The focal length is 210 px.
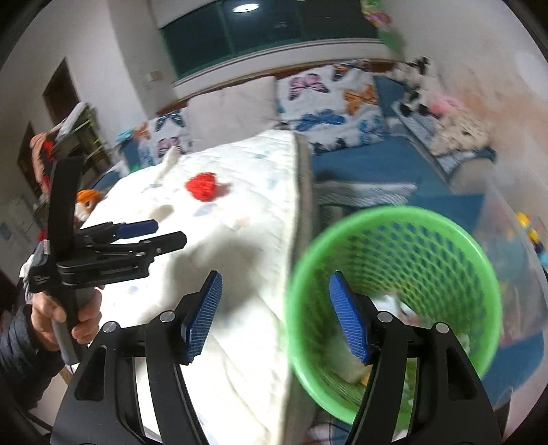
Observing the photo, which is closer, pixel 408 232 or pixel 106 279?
pixel 106 279

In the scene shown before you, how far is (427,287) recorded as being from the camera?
0.28m

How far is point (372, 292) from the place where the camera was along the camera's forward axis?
36.9cm

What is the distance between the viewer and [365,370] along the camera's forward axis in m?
0.24

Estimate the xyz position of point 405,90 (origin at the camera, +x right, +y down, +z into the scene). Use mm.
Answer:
(760, -762, 883)

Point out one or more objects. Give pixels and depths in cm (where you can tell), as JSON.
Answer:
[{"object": "white quilted mattress", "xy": [240, 246], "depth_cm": 28.6}, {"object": "green perforated basket", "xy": [394, 294], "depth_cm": 32.9}, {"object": "clear storage bin", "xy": [514, 226]}]

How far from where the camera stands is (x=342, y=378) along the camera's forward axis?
9.59 inches

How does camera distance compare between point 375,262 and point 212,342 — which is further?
point 375,262

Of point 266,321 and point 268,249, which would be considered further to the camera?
point 268,249

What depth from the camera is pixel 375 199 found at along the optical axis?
70.7cm

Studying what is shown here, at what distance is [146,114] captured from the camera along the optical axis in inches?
53.14

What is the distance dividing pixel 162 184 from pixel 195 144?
2.666 ft

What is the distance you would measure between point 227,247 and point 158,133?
128.4 centimetres

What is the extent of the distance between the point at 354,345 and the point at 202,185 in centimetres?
35.0

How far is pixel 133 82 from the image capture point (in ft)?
3.76

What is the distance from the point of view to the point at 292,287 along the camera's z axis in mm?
215

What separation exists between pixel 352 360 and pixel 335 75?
1167 millimetres

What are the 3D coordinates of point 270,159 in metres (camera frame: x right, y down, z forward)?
(-0.012, -0.135, 0.450)
